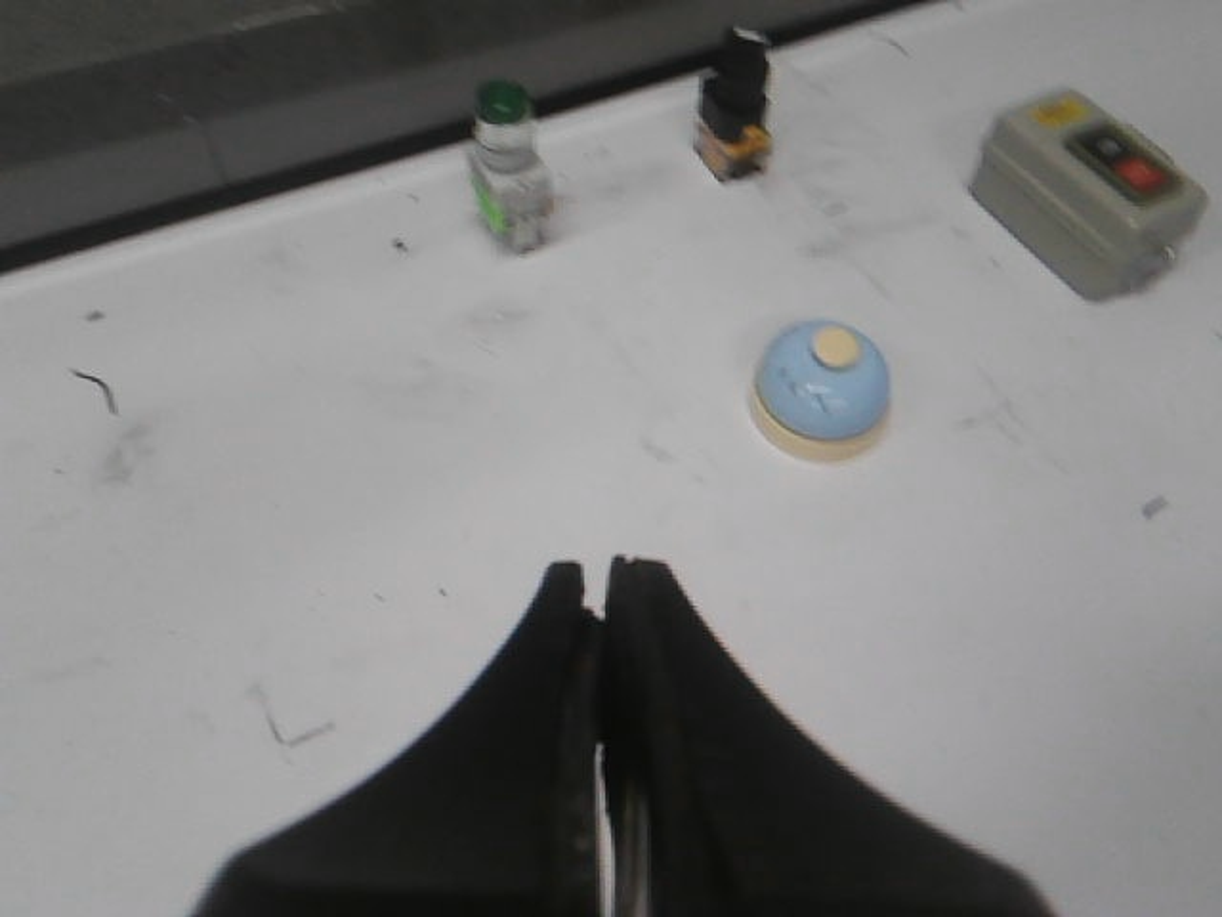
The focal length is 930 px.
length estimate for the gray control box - 4 in
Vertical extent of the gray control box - 2 in
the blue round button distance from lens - 16 in
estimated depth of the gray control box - 18 in
